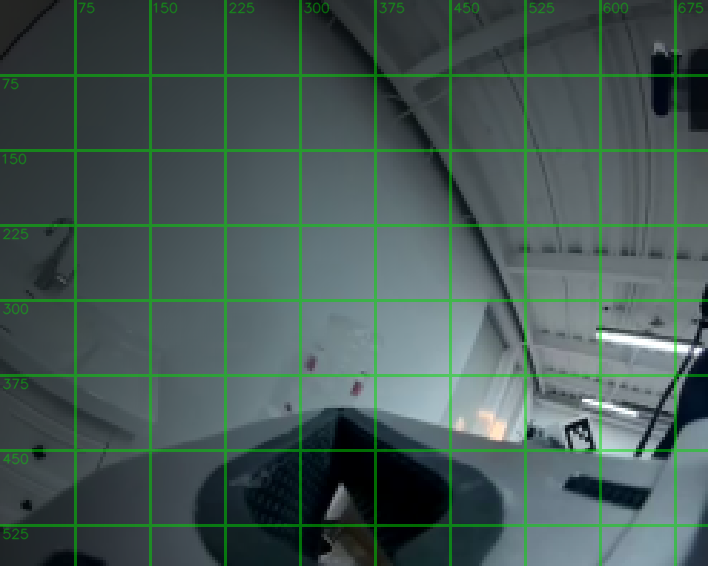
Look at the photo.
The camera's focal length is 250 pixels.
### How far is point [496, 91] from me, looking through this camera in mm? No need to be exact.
1264 mm

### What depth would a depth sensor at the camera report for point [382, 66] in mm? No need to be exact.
1293 mm

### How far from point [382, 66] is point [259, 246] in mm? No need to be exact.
1334 mm

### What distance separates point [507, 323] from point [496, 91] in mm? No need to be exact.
2815 mm

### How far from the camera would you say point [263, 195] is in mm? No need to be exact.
1066 mm

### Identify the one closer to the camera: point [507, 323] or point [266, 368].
Point [266, 368]

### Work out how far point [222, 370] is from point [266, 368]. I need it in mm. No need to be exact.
206 mm

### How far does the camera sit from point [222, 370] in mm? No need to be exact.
997 mm

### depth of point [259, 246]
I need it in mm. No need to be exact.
1077 mm

